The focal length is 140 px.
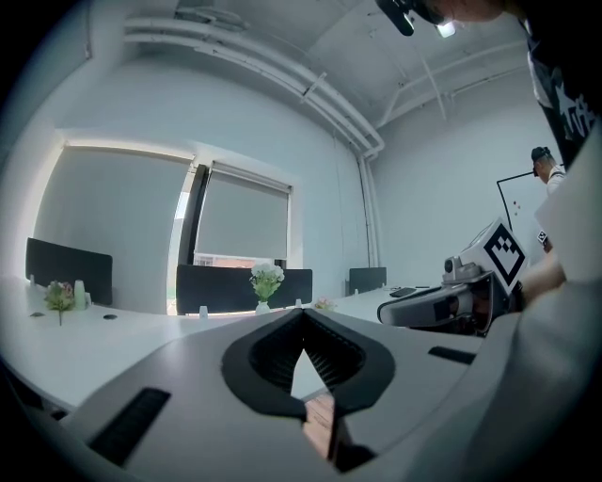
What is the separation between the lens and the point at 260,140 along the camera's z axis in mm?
946

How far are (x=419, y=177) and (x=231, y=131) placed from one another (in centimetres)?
211.5

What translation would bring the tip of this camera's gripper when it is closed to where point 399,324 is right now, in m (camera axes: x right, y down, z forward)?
(0.099, 0.037, 0.013)

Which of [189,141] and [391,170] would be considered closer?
[189,141]

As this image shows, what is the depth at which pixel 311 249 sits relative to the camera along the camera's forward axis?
109.8 centimetres

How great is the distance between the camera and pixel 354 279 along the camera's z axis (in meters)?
1.199

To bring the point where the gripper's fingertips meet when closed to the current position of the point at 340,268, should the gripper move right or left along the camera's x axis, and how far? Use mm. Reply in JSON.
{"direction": "right", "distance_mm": 361}

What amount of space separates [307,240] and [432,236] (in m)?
1.505

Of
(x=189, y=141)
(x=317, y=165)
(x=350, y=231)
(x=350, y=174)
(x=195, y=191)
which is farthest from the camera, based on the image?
(x=350, y=174)

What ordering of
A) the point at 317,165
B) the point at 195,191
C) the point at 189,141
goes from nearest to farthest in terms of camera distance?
the point at 189,141 → the point at 195,191 → the point at 317,165

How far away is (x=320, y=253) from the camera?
3.770ft

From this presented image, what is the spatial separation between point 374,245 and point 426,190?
3.187 ft

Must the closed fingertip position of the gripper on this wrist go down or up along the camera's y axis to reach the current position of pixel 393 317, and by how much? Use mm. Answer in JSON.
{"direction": "down", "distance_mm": 31}

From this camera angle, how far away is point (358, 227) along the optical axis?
1599 millimetres

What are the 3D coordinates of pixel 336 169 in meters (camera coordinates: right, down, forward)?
(0.412, -0.815, 1.505)

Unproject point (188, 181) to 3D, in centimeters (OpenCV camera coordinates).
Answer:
(-80.7, -43.2, 82.7)

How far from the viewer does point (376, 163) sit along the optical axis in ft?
6.246

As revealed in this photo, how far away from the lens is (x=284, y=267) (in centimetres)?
120.0

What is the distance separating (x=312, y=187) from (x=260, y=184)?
457 mm

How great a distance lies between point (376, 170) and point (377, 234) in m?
1.029

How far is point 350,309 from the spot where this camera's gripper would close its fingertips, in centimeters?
83.4

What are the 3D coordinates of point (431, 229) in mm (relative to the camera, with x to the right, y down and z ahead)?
(1537, -137, 1318)

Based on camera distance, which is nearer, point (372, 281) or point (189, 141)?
point (189, 141)

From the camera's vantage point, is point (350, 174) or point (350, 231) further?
point (350, 174)

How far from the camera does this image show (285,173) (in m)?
1.076

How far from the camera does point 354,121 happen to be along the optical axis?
1.505 meters

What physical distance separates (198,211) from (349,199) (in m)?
1.485
